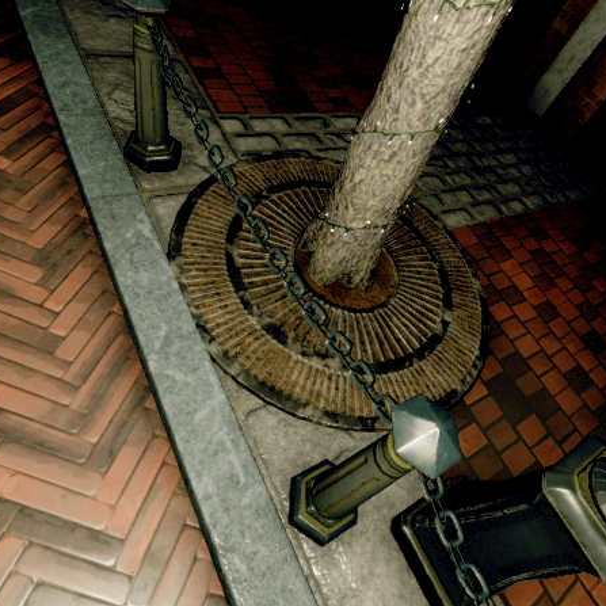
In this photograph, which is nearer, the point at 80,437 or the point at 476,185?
the point at 80,437

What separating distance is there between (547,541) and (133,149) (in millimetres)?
2467

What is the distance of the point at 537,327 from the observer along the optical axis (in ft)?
8.74

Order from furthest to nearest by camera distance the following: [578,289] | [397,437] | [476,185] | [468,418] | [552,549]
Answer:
1. [476,185]
2. [578,289]
3. [468,418]
4. [552,549]
5. [397,437]

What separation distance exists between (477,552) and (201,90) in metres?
3.02

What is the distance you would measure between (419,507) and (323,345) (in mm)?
811

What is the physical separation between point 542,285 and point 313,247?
5.79 ft

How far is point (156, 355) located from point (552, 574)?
1.57 meters

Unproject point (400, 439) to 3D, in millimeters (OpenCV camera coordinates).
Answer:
(248, 338, 1074)

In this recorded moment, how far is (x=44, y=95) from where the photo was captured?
2723mm

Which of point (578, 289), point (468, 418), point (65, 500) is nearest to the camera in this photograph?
point (65, 500)

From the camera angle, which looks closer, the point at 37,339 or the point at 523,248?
the point at 37,339

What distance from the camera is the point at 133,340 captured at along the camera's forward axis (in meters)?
2.03

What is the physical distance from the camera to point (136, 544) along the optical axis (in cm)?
164

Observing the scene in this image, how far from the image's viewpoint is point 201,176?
2.52 meters

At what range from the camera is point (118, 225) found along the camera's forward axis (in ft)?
7.11

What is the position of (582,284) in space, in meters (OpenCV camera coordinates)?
(2.13, -0.15, 3.07)

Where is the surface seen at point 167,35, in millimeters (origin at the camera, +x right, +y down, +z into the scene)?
(-971, -1960, 3209)

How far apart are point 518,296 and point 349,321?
134 cm

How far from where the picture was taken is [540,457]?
2132 millimetres

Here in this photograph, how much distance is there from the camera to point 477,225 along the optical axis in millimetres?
3087

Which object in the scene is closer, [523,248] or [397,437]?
[397,437]

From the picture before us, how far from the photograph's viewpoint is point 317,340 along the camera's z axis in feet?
6.95
